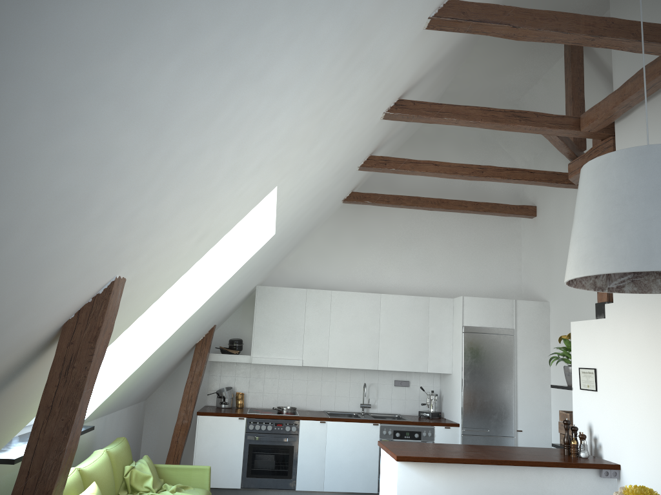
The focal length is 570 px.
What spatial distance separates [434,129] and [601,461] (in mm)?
4872

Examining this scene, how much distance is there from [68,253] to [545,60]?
18.4ft

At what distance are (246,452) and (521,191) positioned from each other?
4.91 metres

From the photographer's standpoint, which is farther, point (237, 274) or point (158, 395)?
point (158, 395)

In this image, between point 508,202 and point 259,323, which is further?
point 508,202

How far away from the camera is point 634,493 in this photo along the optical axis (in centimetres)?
222

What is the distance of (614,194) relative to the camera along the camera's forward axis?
225 cm

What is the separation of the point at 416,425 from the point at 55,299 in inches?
202

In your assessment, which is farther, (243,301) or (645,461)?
(243,301)

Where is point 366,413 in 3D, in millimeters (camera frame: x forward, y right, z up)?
(7058, 442, -2049)

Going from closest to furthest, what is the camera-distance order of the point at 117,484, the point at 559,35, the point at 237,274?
the point at 559,35, the point at 117,484, the point at 237,274

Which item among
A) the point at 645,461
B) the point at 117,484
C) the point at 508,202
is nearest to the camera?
the point at 645,461

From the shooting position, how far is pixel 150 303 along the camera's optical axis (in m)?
3.22

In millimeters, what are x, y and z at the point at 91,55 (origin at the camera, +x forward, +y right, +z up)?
(1154, -481, 387)

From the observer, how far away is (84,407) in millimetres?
2315

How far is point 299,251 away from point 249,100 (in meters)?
5.38

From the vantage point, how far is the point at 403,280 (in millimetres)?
7454

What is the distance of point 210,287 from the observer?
4.74 meters

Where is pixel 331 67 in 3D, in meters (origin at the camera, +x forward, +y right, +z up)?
(2.51, 0.00, 0.79)

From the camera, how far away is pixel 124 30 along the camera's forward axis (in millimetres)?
1175

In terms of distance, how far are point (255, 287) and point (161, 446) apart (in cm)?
219

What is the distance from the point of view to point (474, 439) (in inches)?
252

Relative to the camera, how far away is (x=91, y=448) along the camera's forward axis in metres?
4.81
